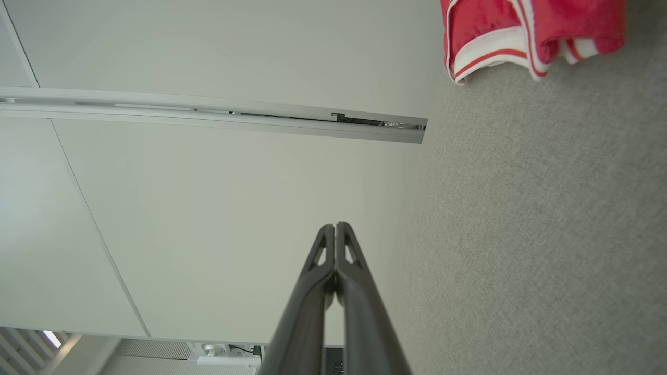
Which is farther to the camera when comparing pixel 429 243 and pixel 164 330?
pixel 164 330

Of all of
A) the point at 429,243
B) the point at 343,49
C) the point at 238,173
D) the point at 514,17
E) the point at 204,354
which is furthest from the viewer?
the point at 204,354

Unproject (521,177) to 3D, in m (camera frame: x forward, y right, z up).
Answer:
(0.175, 0.130, 0.006)

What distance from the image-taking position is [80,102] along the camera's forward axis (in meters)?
0.599

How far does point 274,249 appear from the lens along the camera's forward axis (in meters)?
0.812

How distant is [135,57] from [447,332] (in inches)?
30.54

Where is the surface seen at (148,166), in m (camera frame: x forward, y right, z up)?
(0.685, -0.498, 0.052)

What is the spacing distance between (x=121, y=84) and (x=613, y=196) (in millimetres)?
831

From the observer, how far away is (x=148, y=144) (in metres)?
0.654

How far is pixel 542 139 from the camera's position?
16.0 cm

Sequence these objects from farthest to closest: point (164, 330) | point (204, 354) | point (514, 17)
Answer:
point (204, 354), point (164, 330), point (514, 17)

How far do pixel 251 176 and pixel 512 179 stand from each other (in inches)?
24.50

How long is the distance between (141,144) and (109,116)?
94mm

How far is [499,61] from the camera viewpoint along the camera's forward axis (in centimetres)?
18.4

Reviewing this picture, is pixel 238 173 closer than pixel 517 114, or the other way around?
pixel 517 114

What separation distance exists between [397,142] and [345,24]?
0.967 feet

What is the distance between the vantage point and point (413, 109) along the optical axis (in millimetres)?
629

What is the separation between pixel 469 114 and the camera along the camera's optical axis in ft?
0.827

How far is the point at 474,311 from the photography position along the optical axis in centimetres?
21.4

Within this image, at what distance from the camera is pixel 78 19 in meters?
0.528

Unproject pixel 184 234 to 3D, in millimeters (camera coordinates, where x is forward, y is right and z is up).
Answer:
(788, -460, -149)

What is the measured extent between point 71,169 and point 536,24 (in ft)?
3.281

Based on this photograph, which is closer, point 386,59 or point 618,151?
point 618,151
